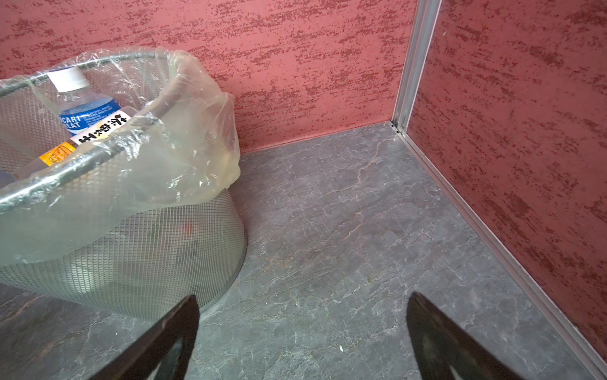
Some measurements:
The approach depth from the fingertips to the bin near (147, 263) is about 10.0 centimetres.
To reach the bin near (147, 263), the hand has to go left.
